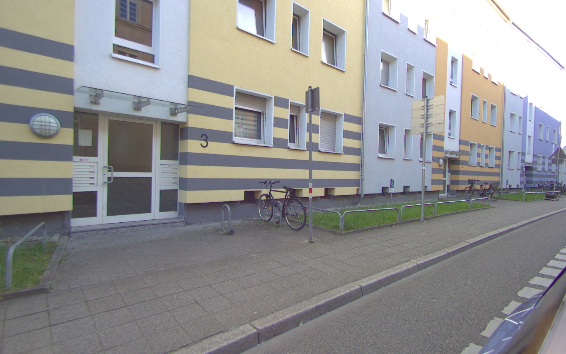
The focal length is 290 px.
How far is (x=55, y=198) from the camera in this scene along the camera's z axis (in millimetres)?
4989

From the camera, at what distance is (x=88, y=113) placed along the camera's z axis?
5.63 meters

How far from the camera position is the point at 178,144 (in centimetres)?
681

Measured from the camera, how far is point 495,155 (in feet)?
66.4

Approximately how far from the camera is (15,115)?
4.61 metres

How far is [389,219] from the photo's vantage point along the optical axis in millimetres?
7947

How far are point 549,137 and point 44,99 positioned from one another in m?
37.0

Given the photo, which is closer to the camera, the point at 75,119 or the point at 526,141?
the point at 75,119

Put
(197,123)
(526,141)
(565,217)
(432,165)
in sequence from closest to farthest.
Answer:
(197,123) < (565,217) < (432,165) < (526,141)

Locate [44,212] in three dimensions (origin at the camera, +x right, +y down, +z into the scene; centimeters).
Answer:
(-403, 65, 503)

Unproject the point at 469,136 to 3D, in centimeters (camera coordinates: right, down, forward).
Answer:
(1111, -211, 1709)

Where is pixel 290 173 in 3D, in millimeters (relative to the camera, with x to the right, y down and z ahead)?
(320, 1, 8601)

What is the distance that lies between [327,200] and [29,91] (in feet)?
26.4

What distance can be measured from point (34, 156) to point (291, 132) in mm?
6470

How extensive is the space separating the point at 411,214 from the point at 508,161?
17.9 meters

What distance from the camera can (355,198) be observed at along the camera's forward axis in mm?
10976

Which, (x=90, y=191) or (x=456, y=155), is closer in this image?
(x=90, y=191)

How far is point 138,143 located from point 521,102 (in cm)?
2723

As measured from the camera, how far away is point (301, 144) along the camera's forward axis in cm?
915

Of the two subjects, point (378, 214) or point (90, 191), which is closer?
point (90, 191)

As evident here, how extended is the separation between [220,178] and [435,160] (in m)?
11.8

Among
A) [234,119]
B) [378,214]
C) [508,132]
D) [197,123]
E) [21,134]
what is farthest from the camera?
[508,132]

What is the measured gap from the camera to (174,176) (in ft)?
22.2
